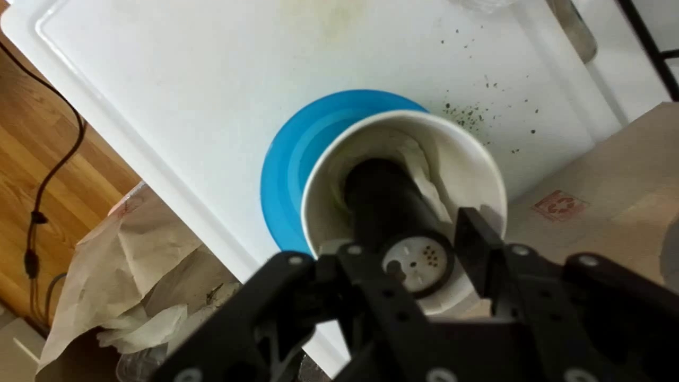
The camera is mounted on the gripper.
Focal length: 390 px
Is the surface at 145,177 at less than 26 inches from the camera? yep
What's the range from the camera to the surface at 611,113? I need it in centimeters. I'd say 27.0 centimeters.
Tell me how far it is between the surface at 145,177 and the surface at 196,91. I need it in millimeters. That's roughly 72 millimeters.
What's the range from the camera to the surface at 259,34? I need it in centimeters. The surface at 259,34 sits about 25.3 centimeters away.
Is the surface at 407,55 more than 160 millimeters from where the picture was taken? yep
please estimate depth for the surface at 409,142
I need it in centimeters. Estimated at 21.9 centimeters.
